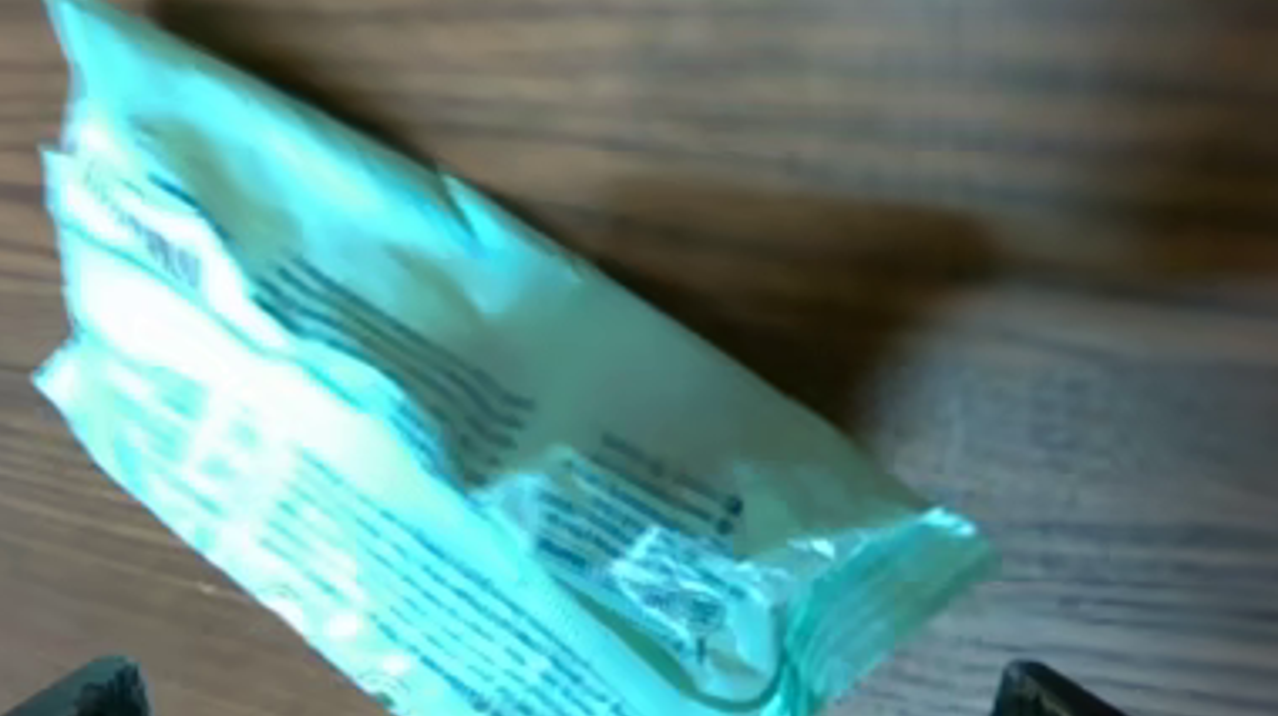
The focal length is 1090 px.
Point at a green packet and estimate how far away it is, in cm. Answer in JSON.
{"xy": [583, 546], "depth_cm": 11.5}
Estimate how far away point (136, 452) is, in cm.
14.6
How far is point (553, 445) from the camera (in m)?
0.117
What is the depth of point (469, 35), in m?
0.131
